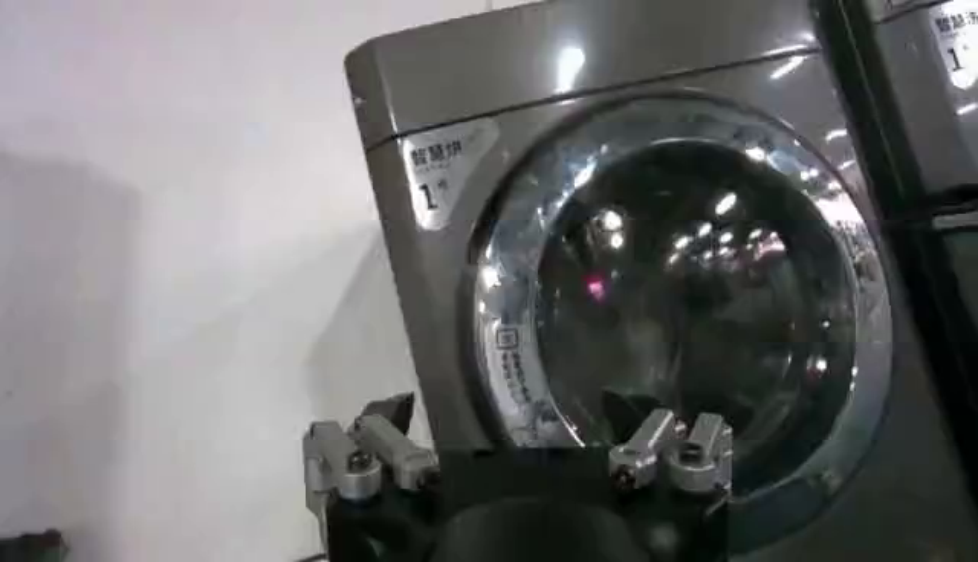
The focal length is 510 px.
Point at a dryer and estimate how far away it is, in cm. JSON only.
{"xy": [639, 258], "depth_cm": 67.8}
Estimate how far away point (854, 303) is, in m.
0.667
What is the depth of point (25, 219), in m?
1.250
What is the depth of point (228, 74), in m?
1.370
